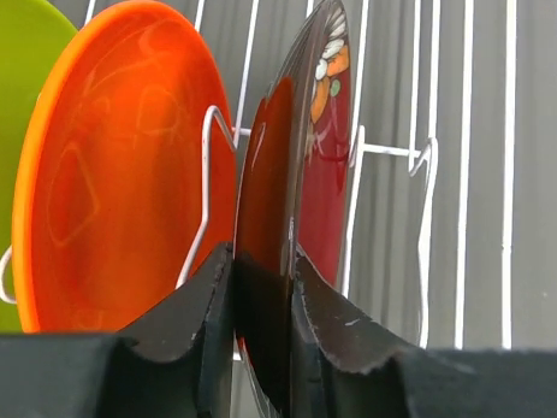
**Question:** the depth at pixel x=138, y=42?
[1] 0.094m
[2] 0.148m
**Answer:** 2

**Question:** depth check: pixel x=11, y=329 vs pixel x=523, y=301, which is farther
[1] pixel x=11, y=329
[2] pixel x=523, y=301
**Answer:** 2

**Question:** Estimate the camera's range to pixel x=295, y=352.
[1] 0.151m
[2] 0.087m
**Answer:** 2

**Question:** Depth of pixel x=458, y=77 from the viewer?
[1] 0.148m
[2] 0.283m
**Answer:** 2

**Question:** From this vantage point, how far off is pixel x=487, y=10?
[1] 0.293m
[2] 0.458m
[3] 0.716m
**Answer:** 1

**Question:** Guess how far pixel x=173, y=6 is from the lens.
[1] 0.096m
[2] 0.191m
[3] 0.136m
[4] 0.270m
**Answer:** 4

